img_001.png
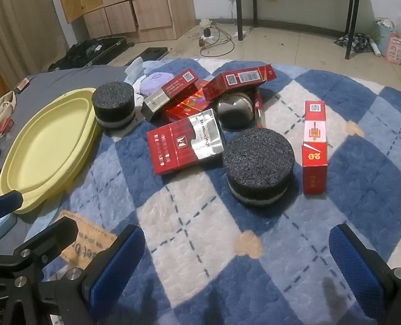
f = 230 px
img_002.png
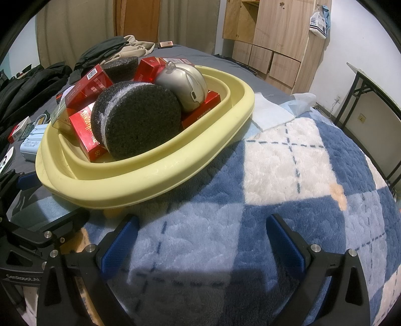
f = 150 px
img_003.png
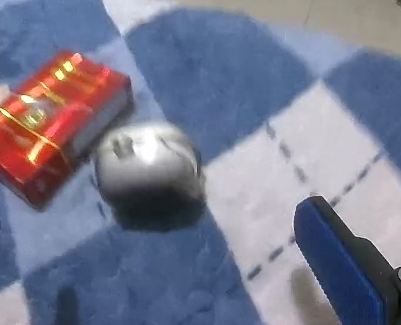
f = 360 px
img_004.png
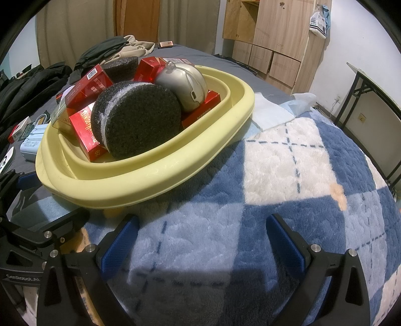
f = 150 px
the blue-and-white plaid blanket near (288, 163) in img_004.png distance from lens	147 mm
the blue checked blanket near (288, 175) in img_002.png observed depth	138 mm
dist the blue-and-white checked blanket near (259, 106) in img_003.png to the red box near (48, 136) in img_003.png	146 mm
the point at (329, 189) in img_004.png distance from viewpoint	124 mm
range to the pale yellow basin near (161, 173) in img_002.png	85 mm
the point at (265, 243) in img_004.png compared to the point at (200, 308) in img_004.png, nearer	the point at (200, 308) in img_004.png
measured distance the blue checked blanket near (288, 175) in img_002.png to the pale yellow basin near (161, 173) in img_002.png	120 mm
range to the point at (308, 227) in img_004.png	105 mm
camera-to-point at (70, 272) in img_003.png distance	195 mm
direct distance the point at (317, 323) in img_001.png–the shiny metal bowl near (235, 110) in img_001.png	265 mm
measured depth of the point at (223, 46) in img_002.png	1761 mm
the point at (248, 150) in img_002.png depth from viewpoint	157 mm
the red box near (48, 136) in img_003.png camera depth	216 mm
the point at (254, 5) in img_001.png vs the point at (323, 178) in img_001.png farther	the point at (254, 5) in img_001.png
